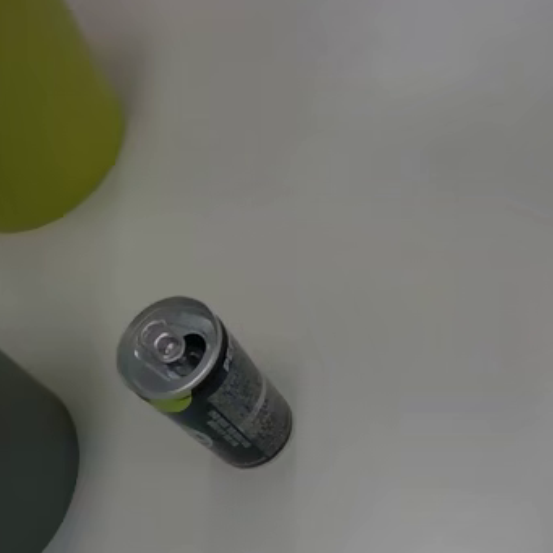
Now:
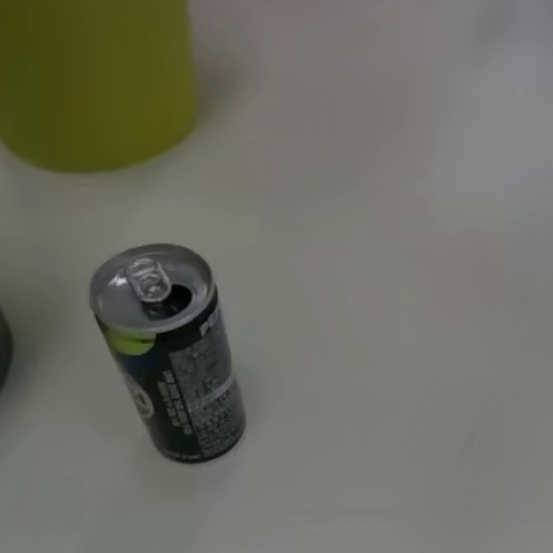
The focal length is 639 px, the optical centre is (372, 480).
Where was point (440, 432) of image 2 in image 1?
[465, 351]
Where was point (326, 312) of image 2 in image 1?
[320, 273]
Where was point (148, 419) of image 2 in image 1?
[211, 447]
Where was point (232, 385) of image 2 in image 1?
[268, 391]
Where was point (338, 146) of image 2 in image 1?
[265, 91]
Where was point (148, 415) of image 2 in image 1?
[210, 445]
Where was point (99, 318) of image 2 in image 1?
[141, 394]
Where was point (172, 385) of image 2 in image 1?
[220, 418]
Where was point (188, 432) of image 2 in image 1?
[248, 445]
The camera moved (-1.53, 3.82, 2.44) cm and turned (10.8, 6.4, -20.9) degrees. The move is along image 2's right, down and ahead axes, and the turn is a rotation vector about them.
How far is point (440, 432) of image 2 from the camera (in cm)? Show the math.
In image 1: (465, 351)
Lens distortion: small
With the camera's turn undone = (465, 351) rotated by (-10.8, -6.4, 20.9) degrees = (411, 499)
Disparity in y = 499 - 432 = 67 px
Pixels from centre = 499 - 480 = 19 px
Depth = (focal length * move down - pixels from centre * move ahead) / disparity = (639 * 3.82 - 19 * 2.44) / 67 = (2440.98 - 46.36) / 67 = 2394.62 / 67 = 35.7 cm
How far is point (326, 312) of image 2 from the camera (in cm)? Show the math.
In image 1: (320, 273)
Lens distortion: small
With the camera's turn undone = (320, 273) rotated by (-10.8, -6.4, 20.9) degrees = (306, 379)
Disparity in y = 379 - 312 = 67 px
Pixels from centre = 379 - 480 = -101 px
Depth = (focal length * move down - pixels from centre * move ahead) / disparity = (639 * 3.82 - (-101) * 2.44) / 67 = (2440.98 - (-246.44)) / 67 = 2687.42 / 67 = 40.1 cm
